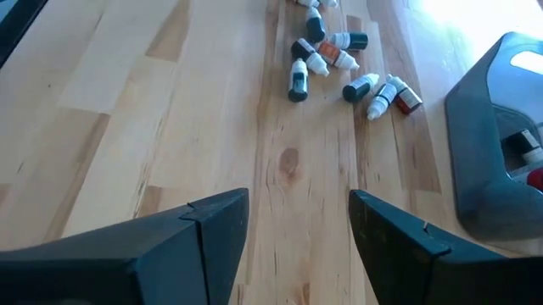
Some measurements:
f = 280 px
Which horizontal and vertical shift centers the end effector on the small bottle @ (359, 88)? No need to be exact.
right by 7 centimetres / up by 2 centimetres
